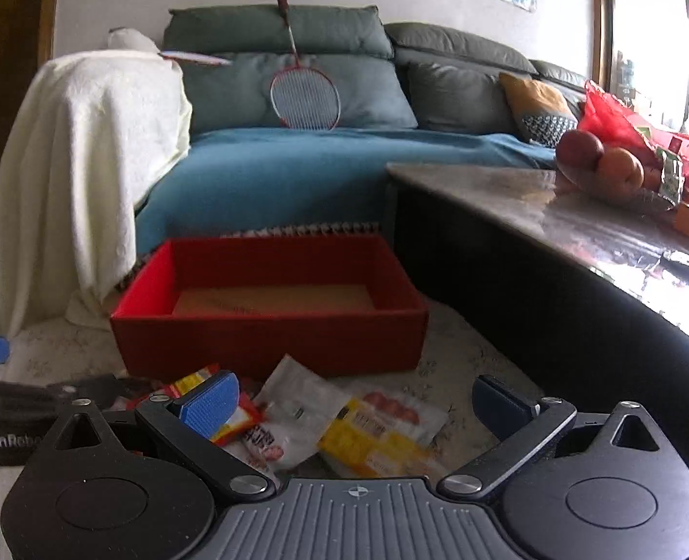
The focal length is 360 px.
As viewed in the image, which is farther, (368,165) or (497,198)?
(368,165)

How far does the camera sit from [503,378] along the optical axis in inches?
12.70

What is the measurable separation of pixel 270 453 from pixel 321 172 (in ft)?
1.20

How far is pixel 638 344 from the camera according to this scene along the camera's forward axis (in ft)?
0.65

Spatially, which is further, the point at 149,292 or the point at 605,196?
the point at 605,196

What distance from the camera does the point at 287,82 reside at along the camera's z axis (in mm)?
891

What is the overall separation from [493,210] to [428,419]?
20.9 centimetres

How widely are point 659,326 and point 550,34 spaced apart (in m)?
2.08

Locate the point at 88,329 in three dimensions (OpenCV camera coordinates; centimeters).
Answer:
(-32.3, 5.8, 36.9)

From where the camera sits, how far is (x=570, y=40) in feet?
4.80

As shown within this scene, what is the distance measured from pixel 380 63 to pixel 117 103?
0.98 metres

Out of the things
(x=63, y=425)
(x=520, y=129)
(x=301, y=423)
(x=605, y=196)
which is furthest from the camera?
(x=520, y=129)

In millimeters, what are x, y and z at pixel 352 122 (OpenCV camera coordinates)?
(19, -447, 958)

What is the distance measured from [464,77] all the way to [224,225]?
1.15 metres

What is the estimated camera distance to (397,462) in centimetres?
21.7

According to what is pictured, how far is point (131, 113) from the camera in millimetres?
357

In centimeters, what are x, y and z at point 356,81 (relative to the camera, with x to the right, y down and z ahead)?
(3.4, -60.5, 98.6)

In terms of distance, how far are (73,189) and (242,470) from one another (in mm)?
413

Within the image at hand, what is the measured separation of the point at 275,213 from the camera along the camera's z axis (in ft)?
1.50

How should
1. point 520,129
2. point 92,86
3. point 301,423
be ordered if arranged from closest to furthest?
point 301,423, point 92,86, point 520,129

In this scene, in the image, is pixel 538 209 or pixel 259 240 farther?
pixel 259 240

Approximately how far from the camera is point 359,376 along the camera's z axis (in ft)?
1.08

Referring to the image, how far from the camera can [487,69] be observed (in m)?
1.21
